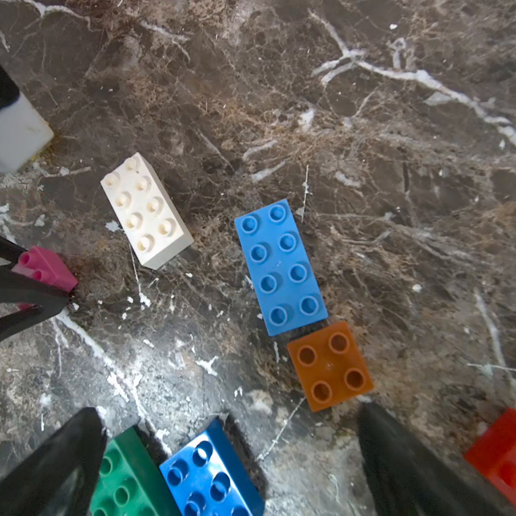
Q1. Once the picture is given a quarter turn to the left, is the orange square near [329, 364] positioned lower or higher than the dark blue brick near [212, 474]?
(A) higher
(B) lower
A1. A

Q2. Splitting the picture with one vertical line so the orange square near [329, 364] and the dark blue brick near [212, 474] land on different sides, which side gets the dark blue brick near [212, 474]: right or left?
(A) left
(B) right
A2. A

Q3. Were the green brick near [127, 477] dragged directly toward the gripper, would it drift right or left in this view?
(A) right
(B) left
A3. A

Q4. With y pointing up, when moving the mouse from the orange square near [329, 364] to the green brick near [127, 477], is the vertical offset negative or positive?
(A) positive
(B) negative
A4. B

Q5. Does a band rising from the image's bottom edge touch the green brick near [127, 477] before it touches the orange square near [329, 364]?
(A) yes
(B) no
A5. A

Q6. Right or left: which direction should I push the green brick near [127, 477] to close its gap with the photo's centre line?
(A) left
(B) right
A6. B

